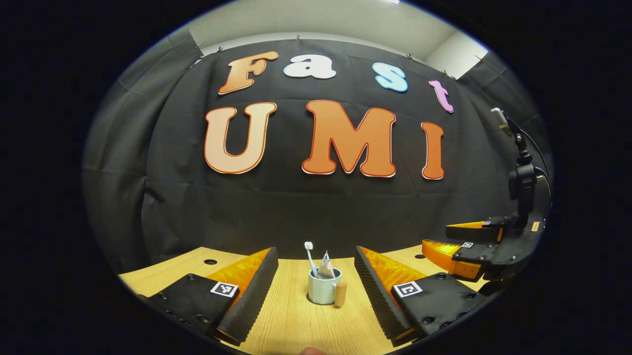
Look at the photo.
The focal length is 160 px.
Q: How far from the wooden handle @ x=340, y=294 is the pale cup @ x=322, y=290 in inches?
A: 2 inches
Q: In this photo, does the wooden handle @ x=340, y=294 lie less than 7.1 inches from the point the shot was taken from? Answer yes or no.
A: no
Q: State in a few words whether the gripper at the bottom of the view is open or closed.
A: It is open.
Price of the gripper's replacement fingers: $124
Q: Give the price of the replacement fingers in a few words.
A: $124
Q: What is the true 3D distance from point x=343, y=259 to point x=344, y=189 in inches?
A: 15 inches
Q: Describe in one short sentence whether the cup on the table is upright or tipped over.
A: The cup is standing upright.
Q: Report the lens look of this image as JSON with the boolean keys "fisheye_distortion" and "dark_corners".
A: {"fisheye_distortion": true, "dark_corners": true}
